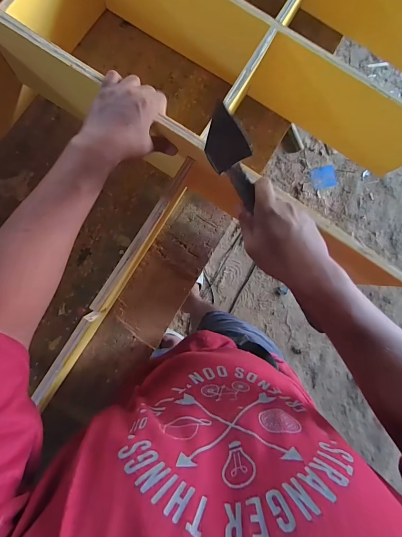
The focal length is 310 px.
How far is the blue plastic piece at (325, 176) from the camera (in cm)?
165.7
